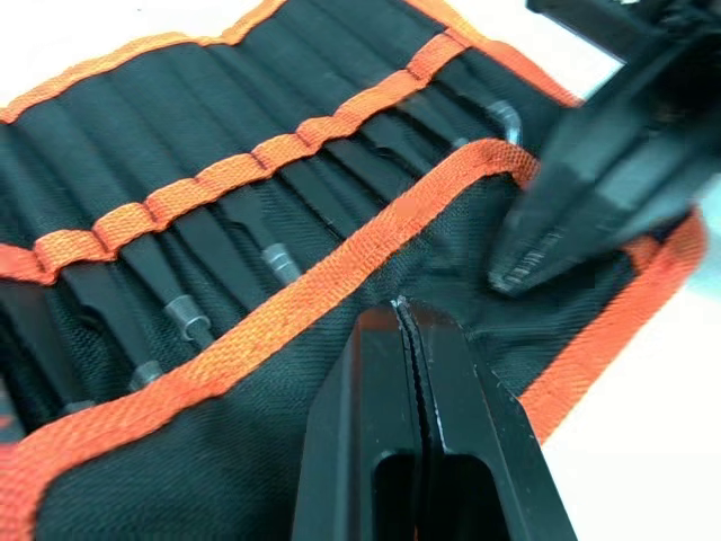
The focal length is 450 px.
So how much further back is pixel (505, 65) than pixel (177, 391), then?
54 mm
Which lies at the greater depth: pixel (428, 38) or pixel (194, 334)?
pixel (428, 38)
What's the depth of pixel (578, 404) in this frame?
98 mm
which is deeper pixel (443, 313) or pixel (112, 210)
pixel (112, 210)
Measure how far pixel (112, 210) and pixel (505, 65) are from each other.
124 mm
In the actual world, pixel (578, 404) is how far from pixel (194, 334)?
86 mm
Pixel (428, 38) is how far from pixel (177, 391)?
131 mm
